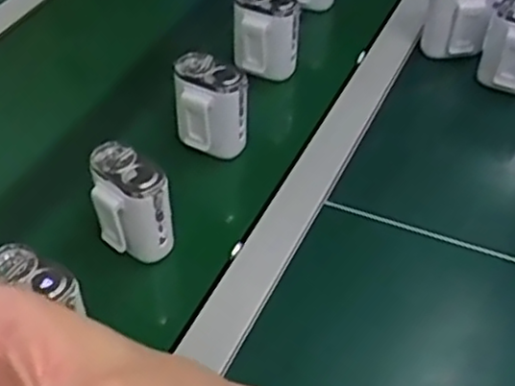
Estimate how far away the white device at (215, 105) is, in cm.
64.8
